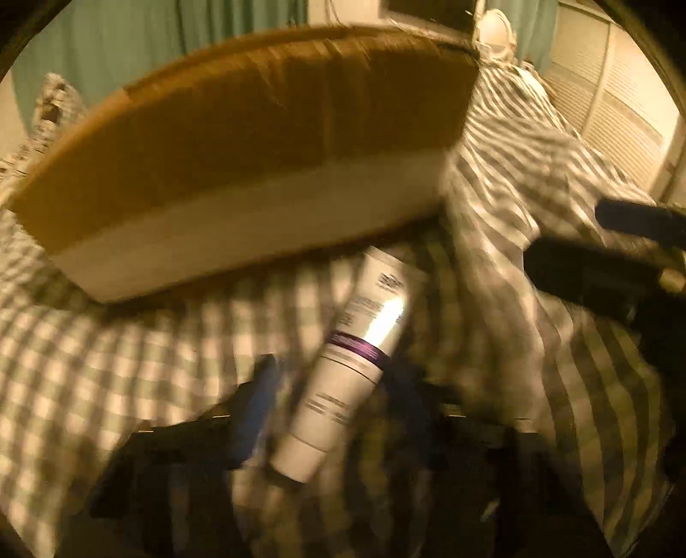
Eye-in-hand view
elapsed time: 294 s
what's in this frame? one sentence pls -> A white tube with a purple band lies on a checked cloth between dark gripper jaws, with an open cardboard box behind it and another dark gripper-like part at the right.
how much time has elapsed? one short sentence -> 294 s have elapsed.
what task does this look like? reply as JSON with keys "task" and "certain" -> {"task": "picking up the white tube, possibly to put it in the cardboard box", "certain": false}
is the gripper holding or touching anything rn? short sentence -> A white tube is between the jaws, but I can't tell if they're actually touching it.
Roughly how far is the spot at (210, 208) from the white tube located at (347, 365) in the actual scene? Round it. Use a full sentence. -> The spot at (210, 208) and the white tube located at (347, 365) sit about 8 centimetres from each other.
